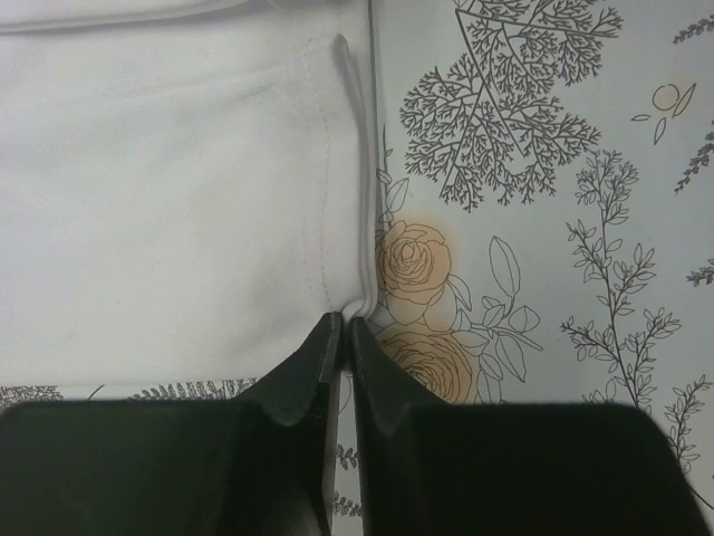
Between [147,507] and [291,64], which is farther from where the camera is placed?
[291,64]

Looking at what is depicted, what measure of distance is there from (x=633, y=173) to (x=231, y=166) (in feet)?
0.425

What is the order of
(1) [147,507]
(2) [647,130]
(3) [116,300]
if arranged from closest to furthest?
1. (1) [147,507]
2. (2) [647,130]
3. (3) [116,300]

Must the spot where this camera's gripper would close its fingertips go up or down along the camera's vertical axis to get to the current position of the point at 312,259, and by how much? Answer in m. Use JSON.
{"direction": "up", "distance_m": 0.022}

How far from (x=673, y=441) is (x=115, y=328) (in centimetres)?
17.8

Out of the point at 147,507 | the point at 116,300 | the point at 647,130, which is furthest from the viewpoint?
the point at 116,300

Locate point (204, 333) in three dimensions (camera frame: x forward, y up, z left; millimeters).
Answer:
(162, -23, 53)

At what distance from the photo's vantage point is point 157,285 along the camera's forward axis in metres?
0.163

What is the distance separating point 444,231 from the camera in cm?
14.4

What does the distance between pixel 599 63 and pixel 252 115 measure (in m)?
0.110

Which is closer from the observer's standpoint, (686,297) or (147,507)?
(147,507)

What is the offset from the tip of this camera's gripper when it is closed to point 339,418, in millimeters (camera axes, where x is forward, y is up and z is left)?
(10, -35, 2)

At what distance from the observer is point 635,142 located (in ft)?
0.432

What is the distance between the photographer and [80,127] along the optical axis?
0.518 ft

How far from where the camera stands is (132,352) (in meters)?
0.168

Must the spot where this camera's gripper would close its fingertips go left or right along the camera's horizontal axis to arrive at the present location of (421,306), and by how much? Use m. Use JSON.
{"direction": "right", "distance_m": 0.026}

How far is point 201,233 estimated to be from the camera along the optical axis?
15.7cm

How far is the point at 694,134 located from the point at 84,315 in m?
0.218

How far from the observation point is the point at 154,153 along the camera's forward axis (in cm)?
15.5

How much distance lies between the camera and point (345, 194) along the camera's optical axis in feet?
0.471

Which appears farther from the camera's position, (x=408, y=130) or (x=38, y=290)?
(x=38, y=290)

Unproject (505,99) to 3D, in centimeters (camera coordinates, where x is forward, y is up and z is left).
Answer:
(13.6, 5.4, -4.9)

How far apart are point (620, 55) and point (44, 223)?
8.13 inches

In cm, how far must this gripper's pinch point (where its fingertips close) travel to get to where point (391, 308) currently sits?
1.7

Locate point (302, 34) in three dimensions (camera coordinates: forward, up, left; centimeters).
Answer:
(14.2, 7.7, 1.5)

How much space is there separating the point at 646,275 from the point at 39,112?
0.714 ft

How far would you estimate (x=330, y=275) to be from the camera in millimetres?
148
